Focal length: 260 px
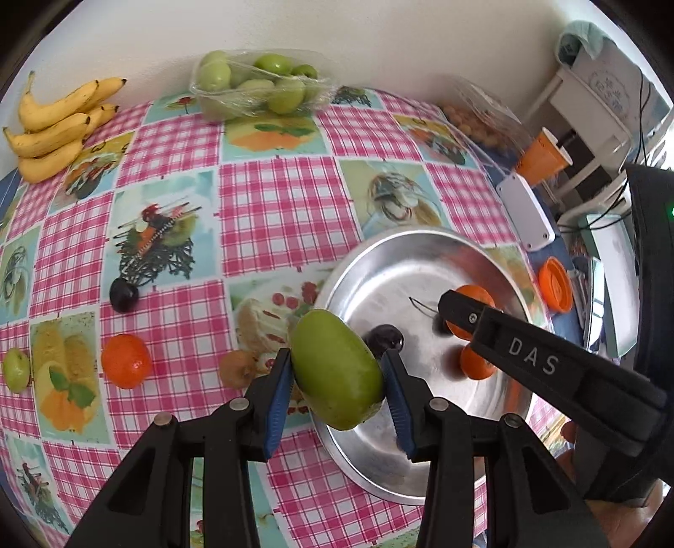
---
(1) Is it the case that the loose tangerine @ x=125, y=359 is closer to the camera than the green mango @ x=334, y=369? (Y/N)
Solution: N.
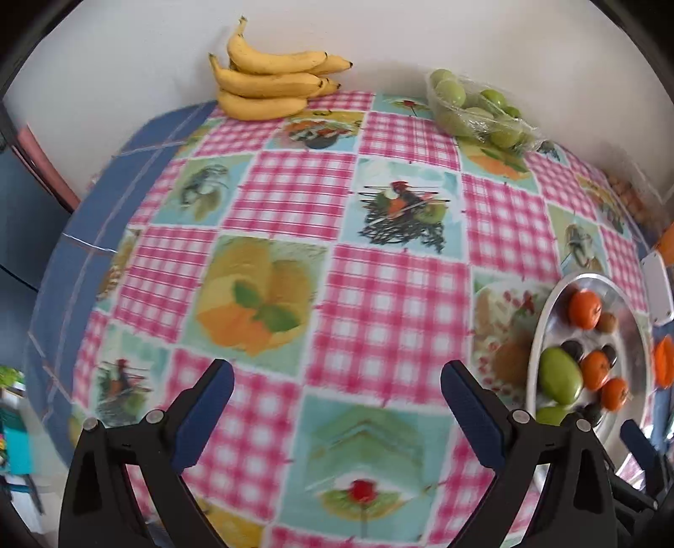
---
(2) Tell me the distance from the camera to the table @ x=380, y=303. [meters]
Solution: 0.206 metres.
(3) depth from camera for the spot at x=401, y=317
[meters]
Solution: 0.200 metres.
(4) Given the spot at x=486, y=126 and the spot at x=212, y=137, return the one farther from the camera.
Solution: The spot at x=212, y=137.
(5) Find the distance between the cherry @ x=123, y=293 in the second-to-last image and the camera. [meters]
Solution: 0.148 metres.
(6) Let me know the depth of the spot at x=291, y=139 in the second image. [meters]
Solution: 0.295 metres.
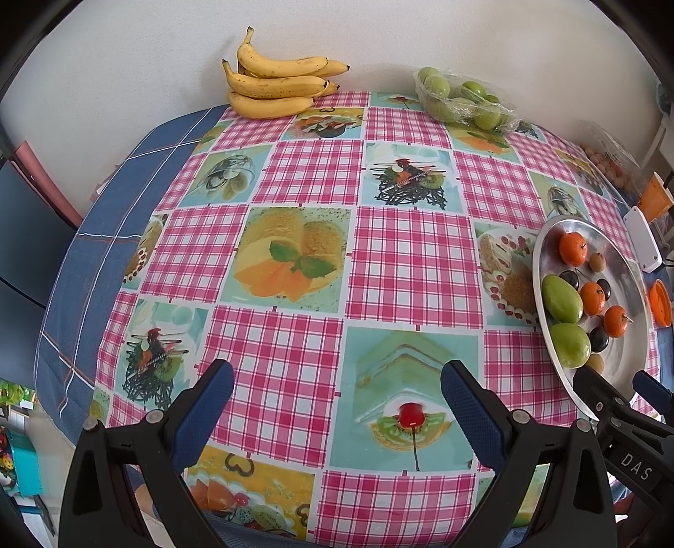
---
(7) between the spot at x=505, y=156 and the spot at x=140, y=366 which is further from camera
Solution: The spot at x=505, y=156.
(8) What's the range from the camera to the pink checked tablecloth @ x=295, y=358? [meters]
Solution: 0.203 metres.
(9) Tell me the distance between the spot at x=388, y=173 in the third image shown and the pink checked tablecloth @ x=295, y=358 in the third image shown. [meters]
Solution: 0.233 metres.
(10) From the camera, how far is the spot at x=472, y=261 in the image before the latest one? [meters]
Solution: 0.214 metres.
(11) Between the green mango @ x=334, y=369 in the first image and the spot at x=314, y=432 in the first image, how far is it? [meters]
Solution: 0.104 metres.
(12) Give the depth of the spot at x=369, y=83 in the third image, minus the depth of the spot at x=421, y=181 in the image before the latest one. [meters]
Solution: 0.127 metres.
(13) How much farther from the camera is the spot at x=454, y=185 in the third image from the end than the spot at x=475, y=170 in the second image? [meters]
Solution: 0.042 metres.
